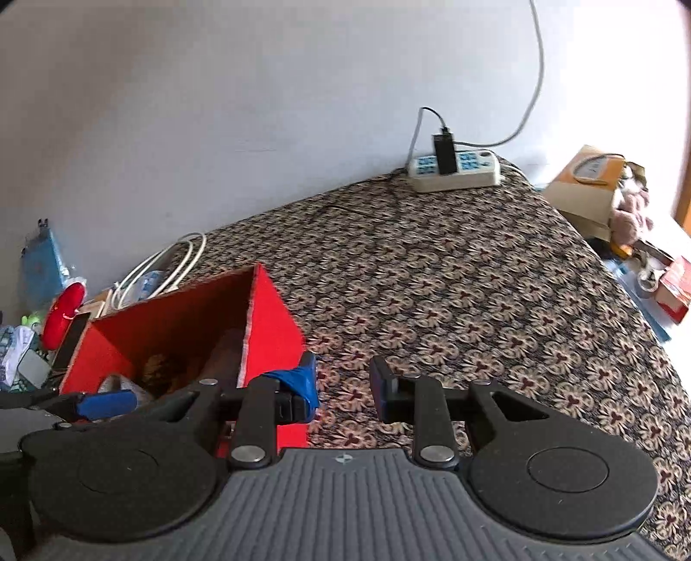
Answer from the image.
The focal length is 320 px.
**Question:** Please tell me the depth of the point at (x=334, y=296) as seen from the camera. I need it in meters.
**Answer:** about 0.432 m

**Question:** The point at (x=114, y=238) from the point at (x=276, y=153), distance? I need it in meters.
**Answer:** about 0.493 m

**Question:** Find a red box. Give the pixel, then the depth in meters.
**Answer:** (x=272, y=328), 0.298 m

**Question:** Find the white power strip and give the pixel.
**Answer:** (x=473, y=177)

